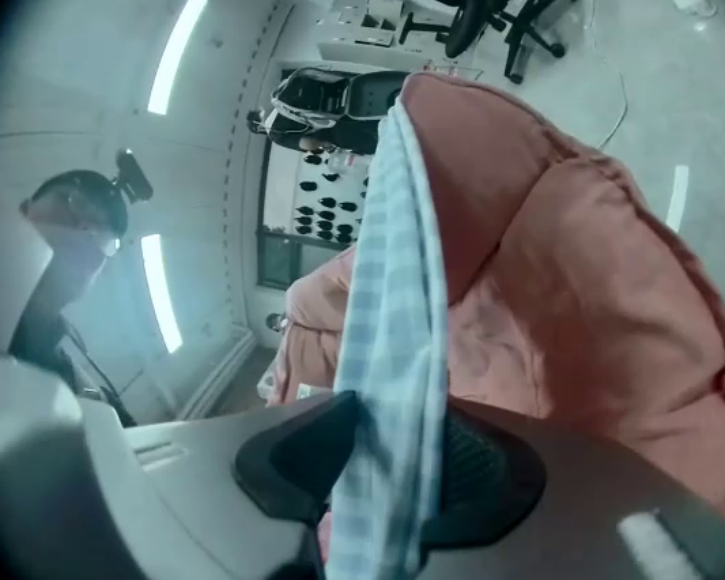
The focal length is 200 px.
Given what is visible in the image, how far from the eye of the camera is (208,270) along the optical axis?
277.0 cm

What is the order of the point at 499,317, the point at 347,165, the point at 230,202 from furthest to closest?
the point at 230,202 → the point at 347,165 → the point at 499,317

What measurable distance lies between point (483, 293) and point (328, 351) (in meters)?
0.42

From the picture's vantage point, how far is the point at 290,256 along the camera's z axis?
3.50 m

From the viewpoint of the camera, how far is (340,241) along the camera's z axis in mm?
3351

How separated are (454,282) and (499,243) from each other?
0.08 meters

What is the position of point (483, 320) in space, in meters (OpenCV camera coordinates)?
(0.161, 0.041, 0.242)

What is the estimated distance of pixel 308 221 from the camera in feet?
10.74

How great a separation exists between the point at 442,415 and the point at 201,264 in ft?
11.38

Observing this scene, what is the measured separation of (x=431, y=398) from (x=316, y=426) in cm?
4.9

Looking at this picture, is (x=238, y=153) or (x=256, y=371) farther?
(x=256, y=371)

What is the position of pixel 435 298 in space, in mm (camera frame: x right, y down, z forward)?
(34, 4, 92)

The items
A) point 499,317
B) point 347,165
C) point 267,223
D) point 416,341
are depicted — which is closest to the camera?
point 416,341

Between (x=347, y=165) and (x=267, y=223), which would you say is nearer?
(x=347, y=165)

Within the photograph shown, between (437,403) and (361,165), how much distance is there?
2.82 m

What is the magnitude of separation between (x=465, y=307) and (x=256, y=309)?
397.6 cm

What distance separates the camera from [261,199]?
10.471 feet

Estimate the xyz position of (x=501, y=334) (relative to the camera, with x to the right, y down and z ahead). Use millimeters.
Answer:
(171, 55, 215)

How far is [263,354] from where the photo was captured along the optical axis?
368.0cm

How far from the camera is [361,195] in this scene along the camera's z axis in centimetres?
302.8

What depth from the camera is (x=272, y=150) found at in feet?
9.36

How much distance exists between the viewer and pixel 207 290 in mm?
2802

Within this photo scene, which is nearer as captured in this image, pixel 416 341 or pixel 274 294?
pixel 416 341
